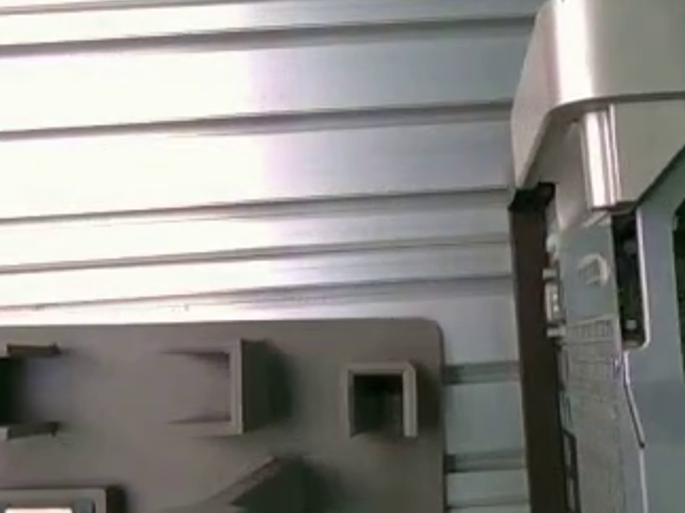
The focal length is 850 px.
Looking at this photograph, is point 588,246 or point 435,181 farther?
point 435,181

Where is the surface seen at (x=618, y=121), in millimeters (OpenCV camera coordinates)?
(71, -35, 213)

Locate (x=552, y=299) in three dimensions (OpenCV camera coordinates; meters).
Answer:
(0.087, 0.018, 0.342)

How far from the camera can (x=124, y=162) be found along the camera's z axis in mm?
405

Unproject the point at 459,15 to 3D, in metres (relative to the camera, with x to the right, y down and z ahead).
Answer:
(0.055, -0.110, 0.394)

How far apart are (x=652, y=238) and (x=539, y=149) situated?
5.6 cm

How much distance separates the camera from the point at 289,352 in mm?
381

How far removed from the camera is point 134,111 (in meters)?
0.408

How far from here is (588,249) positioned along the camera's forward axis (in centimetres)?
22.5

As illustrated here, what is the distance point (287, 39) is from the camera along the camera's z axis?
403 mm

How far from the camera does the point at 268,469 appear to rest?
0.336 metres

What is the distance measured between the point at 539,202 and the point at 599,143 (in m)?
0.129

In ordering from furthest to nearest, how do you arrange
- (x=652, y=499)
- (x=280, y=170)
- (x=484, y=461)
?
(x=280, y=170), (x=484, y=461), (x=652, y=499)

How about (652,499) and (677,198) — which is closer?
(652,499)

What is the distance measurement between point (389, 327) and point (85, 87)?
0.177 meters

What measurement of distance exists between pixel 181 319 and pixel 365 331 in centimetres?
8.4

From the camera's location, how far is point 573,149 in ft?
0.785

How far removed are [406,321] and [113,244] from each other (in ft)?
0.451

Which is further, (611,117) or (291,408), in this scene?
(291,408)

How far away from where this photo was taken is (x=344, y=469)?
0.371 m

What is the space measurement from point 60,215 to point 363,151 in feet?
0.462

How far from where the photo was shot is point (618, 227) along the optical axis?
222 mm

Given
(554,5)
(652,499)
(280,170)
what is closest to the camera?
(652,499)
